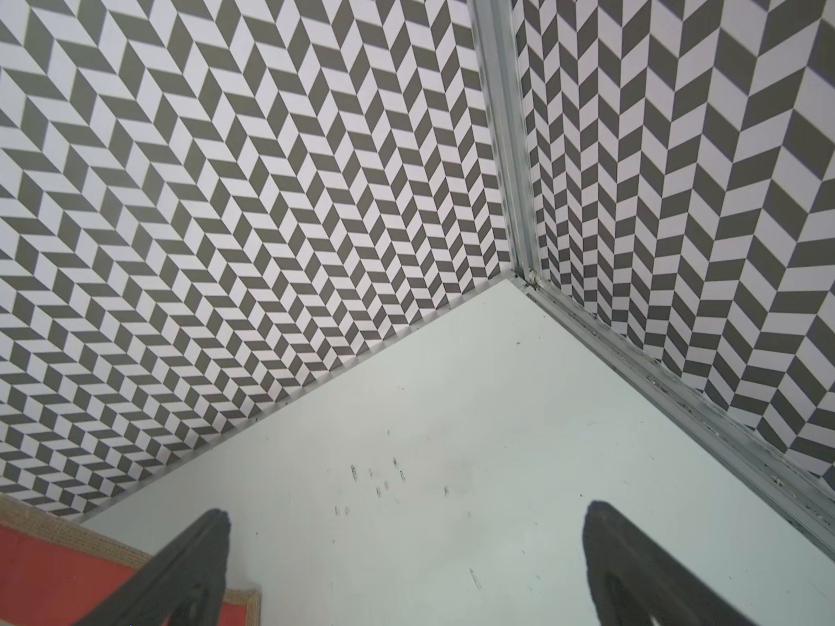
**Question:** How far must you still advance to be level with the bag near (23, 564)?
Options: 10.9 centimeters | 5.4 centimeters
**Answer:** 5.4 centimeters

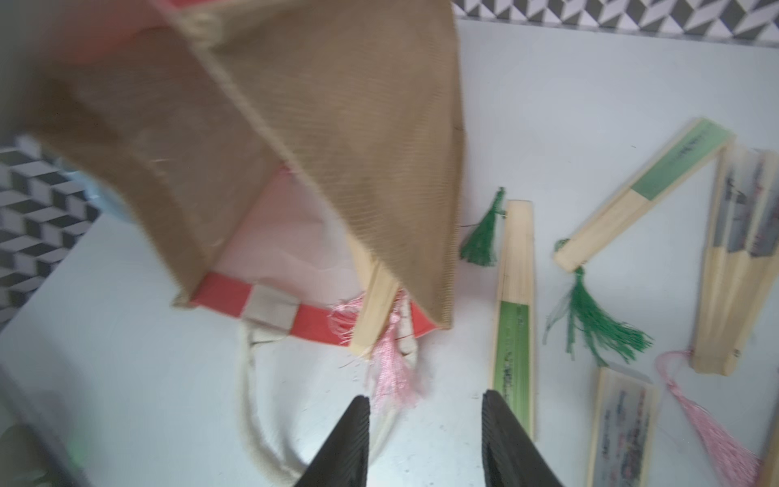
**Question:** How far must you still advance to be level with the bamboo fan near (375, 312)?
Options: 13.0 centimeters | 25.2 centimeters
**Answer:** 13.0 centimeters

